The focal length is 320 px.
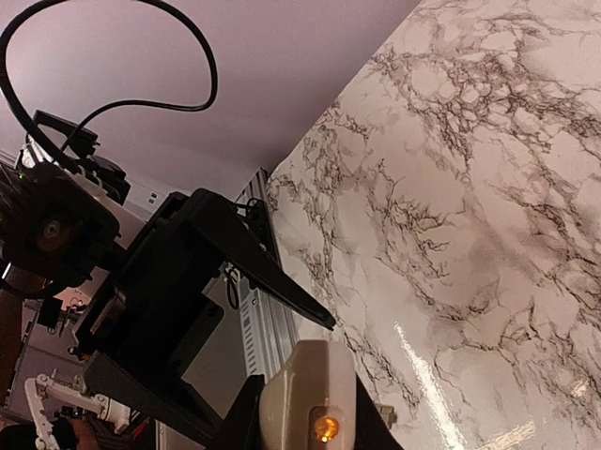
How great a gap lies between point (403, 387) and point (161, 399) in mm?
227

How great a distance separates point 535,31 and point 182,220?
436 millimetres

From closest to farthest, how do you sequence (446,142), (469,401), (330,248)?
(469,401)
(446,142)
(330,248)

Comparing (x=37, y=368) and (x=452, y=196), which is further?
(x=37, y=368)

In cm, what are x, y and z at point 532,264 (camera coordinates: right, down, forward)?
(19.4, 3.4, 21.1)

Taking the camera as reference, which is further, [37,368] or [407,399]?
[37,368]

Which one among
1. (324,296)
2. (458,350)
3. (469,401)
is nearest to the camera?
(469,401)

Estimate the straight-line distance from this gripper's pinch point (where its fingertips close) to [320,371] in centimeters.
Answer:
3.7

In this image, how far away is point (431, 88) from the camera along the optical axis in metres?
0.391

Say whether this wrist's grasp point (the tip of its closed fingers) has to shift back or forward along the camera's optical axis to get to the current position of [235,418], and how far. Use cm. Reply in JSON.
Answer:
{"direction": "back", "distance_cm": 2.7}

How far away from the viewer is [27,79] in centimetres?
48.5

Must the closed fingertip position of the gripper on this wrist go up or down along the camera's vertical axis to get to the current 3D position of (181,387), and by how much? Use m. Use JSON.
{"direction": "down", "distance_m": 0.037}

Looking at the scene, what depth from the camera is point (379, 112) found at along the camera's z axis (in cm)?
46.5

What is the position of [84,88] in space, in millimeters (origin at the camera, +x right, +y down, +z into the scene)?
(-436, -281, 541)

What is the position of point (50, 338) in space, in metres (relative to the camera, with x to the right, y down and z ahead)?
(-2.533, 1.213, 2.566)

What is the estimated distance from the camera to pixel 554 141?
0.738 ft

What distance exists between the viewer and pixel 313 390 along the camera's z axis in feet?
0.198

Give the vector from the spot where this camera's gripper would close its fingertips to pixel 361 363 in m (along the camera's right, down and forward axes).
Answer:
(0.069, 0.096, 0.218)

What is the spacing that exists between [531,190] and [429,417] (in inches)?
8.57

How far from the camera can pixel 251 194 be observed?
731 mm

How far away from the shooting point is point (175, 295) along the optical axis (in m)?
0.159

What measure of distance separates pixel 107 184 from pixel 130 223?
8.2cm

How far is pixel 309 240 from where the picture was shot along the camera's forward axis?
0.481 meters

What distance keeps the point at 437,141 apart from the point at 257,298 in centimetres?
36.3

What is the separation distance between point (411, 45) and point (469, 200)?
1.090 feet

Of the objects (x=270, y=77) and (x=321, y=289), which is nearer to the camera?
(x=321, y=289)

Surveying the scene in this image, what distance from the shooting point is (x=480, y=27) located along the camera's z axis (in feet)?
1.141
